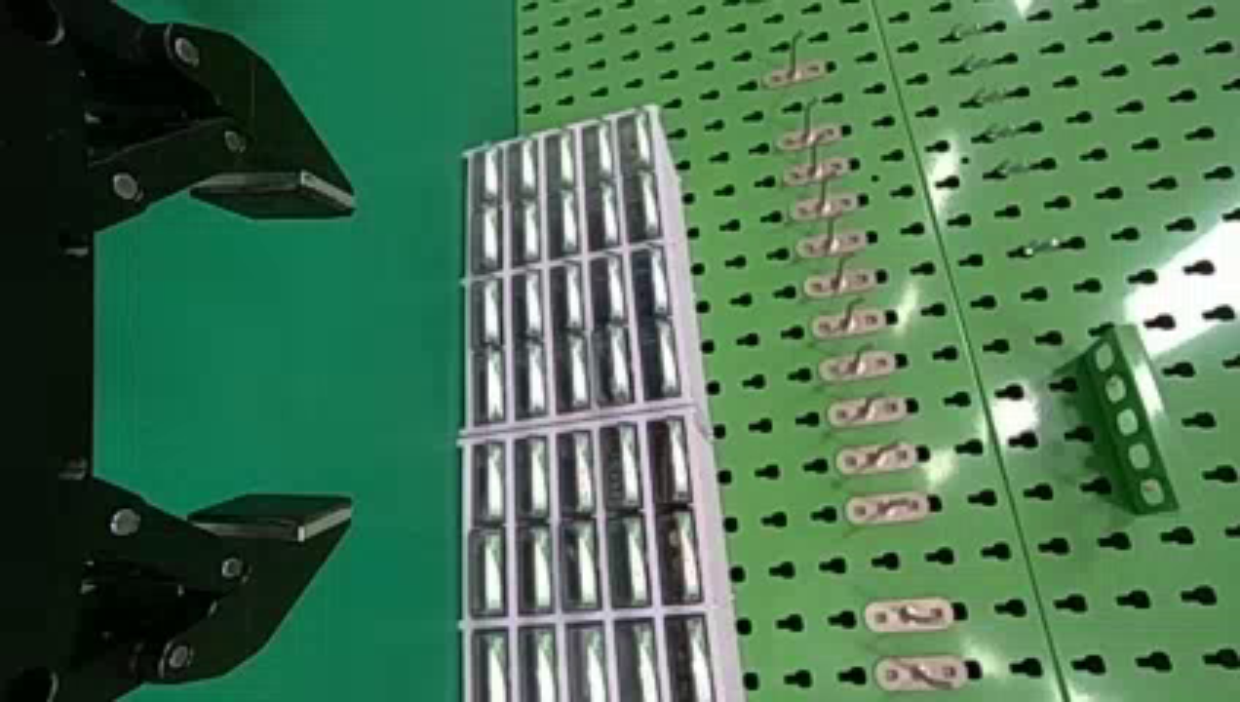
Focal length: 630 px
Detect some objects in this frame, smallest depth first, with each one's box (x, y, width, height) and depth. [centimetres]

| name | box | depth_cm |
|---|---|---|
| white storage organizer | [462, 108, 281, 594] | 52.8 |
| green metal holder | [1082, 325, 97, 190] | 54.9 |
| beige hook plate | [863, 597, 90, 38] | 58.6 |
| beige hook plate | [845, 491, 85, 35] | 61.7 |
| beige hook plate | [836, 442, 82, 32] | 63.5 |
| beige hook plate | [828, 398, 79, 29] | 65.7 |
| beige hook plate | [819, 351, 79, 32] | 67.1 |
| beige hook plate | [813, 307, 76, 32] | 68.5 |
| green perforated pegboard | [518, 0, 722, 702] | 68.7 |
| beige hook plate | [804, 269, 73, 29] | 70.4 |
| beige hook plate | [795, 231, 74, 26] | 72.0 |
| beige hook plate | [790, 193, 70, 29] | 74.2 |
| beige hook plate | [784, 158, 67, 29] | 75.2 |
| beige hook plate | [775, 126, 67, 26] | 77.0 |
| beige hook plate | [763, 58, 65, 30] | 80.1 |
| metal pegboard hook | [763, 29, 65, 59] | 80.7 |

